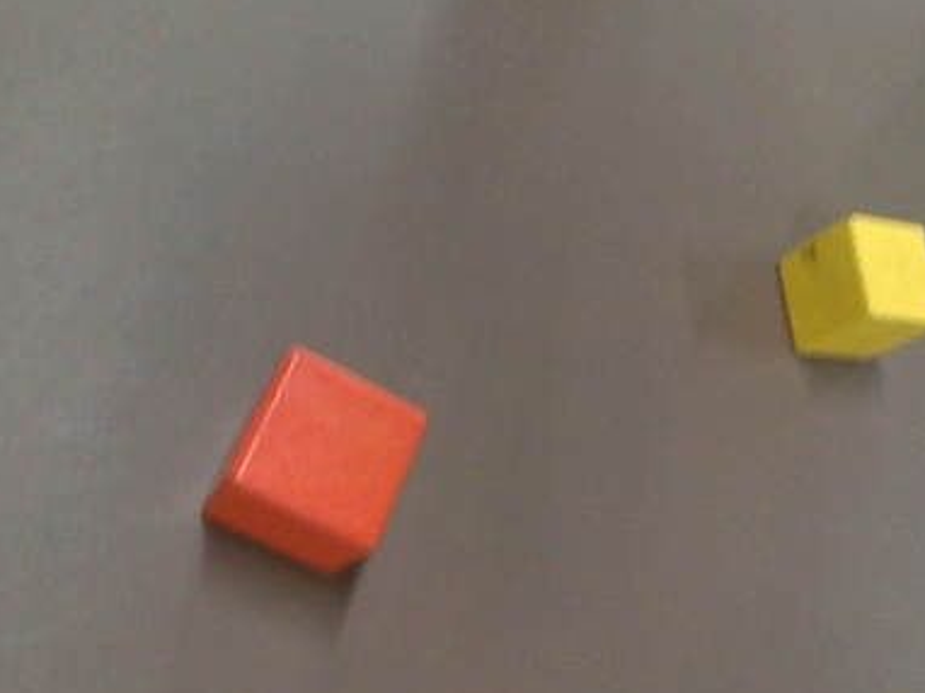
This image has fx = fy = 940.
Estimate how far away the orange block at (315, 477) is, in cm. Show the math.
True size: about 6.2 cm
Endpoints: (277, 551), (365, 381)
Size in pixels = sqrt((365 - 277)^2 + (551 - 381)^2) = 191 px
Distance from the camera = focal length * true size / size in pixels = 940 * 6.2 / 191 = 30.5 cm
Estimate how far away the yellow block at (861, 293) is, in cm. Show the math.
True size: about 6.7 cm
Endpoints: (845, 219), (875, 354)
Size in pixels = sqrt((875 - 845)^2 + (354 - 219)^2) = 138 px
Distance from the camera = focal length * true size / size in pixels = 940 * 6.7 / 138 = 45.6 cm
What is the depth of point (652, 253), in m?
0.434
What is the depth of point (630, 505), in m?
0.389
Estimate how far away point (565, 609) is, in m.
0.362
